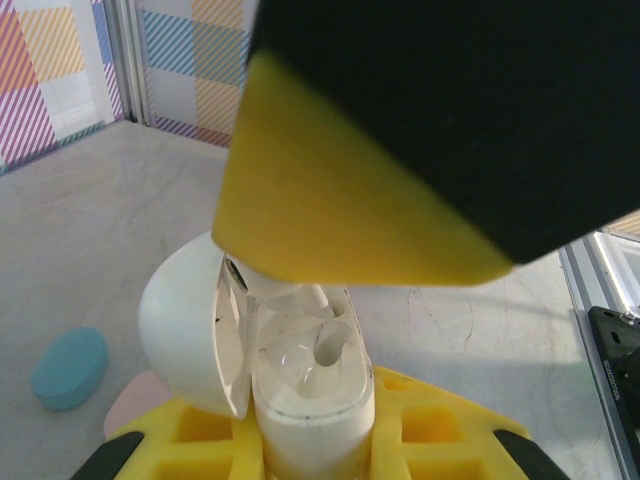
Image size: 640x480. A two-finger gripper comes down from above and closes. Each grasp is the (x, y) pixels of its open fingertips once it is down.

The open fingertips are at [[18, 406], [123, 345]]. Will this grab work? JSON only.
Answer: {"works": true}

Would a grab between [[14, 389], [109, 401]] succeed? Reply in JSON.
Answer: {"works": true}

